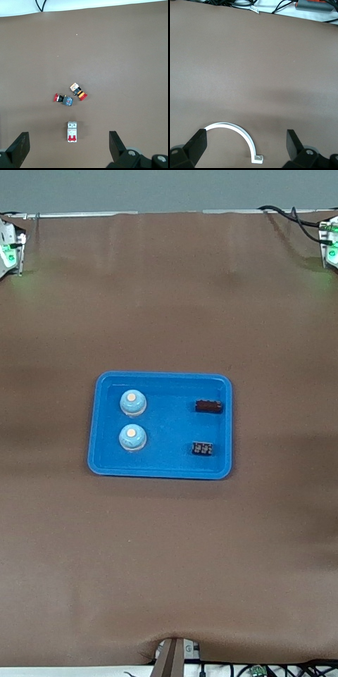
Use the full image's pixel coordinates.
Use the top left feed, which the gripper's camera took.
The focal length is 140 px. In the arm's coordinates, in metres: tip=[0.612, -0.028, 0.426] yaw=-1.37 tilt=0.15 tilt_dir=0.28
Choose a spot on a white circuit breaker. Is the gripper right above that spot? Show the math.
White circuit breaker: at (72, 131)
Spot straight below the gripper: (76, 101)
Offset right in the picture ≈ -0.016 m
Offset up in the picture ≈ -0.111 m
Picture right, in the arm's axes = (cos(yaw), sin(yaw)) = (cos(-1.37), sin(-1.37)) = (0.199, -0.980)
Picture up, in the arm's axes = (-sin(yaw), cos(yaw)) = (0.980, 0.199)
Move = offset right * picture right + offset up * picture up = -0.016 * (0.199, -0.980) + (-0.111) * (0.980, 0.199) = (-0.112, -0.006) m
New position = tip + move = (0.612, -0.028) + (-0.112, -0.006) = (0.500, -0.034) m
Length of the move = sqrt((-0.112)^2 + (-0.006)^2) = 0.112 m
Lined up (within 0.02 m)? 0.112 >= 0.02, so no
